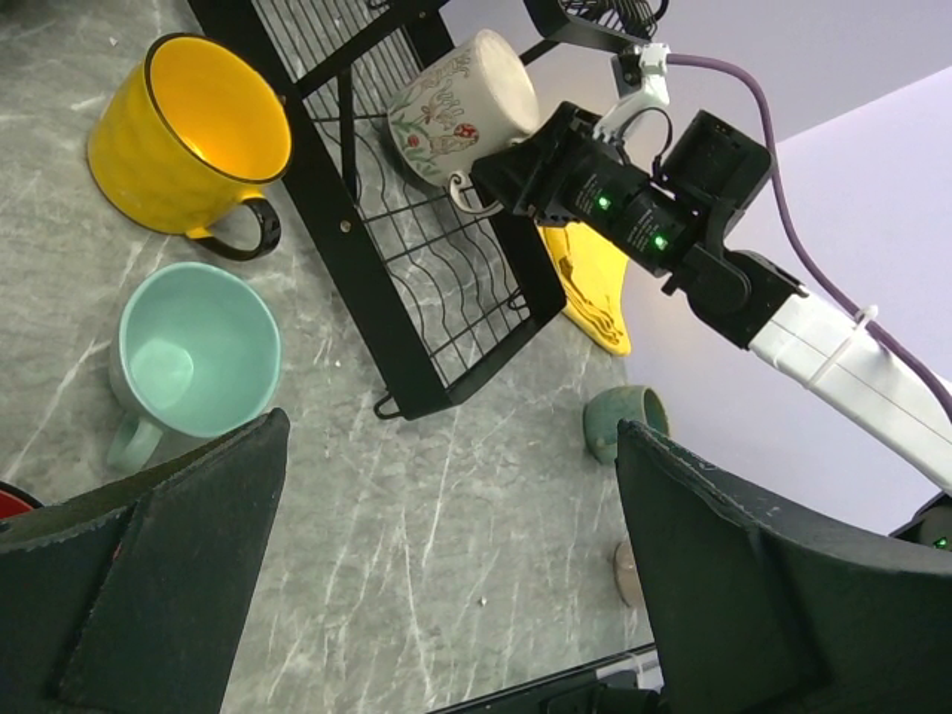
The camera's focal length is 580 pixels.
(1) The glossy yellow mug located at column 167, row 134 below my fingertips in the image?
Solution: no
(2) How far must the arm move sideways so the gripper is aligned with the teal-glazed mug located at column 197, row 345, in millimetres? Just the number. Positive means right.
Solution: -162
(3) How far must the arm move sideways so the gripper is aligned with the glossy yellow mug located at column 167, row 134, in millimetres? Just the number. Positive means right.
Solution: -151
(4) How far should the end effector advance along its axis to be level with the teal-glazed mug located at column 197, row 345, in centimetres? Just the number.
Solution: 14.4
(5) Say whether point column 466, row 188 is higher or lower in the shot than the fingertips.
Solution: higher
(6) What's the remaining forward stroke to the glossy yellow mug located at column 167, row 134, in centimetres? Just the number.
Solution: 19.0
